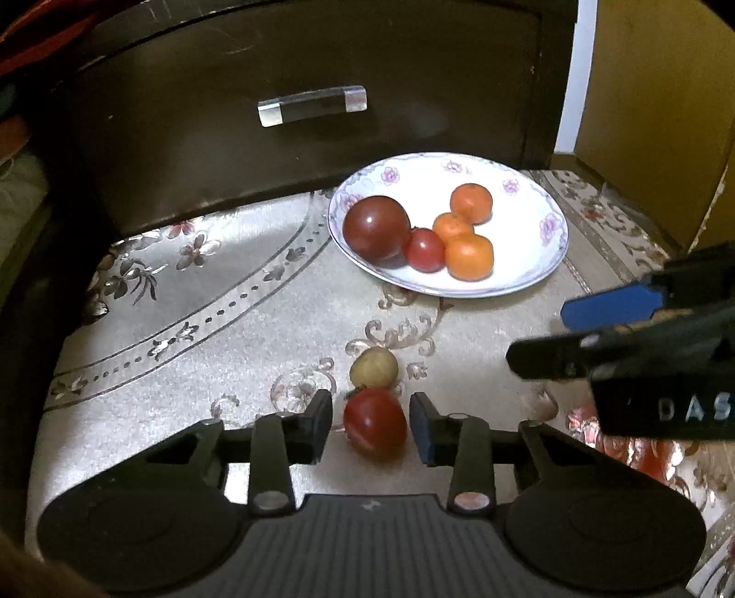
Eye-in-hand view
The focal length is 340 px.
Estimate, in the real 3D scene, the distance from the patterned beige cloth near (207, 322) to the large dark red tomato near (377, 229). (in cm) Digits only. 13.3
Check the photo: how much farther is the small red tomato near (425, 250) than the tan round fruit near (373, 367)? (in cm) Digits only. 4.5
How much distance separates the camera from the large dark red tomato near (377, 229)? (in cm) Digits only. 20.0
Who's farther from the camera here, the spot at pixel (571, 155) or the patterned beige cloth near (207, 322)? spot at pixel (571, 155)
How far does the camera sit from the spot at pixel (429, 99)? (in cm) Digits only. 26.4
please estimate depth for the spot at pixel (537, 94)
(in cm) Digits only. 26.5
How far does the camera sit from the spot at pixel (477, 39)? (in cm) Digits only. 21.9
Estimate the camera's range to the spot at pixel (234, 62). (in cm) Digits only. 20.1
